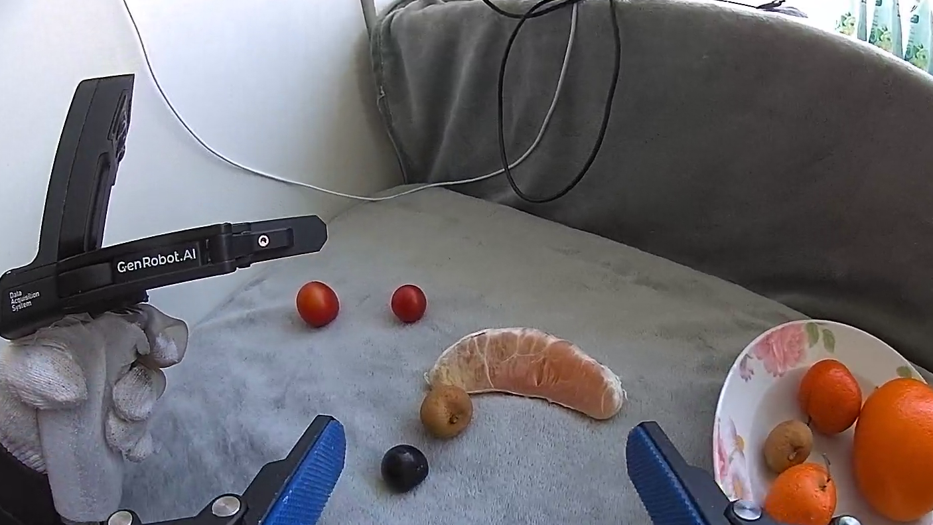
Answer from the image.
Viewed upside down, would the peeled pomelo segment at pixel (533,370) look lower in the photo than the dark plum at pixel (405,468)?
Yes
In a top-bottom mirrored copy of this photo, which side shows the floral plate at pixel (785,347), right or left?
Right
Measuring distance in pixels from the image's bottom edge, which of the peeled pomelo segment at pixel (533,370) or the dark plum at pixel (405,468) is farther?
The peeled pomelo segment
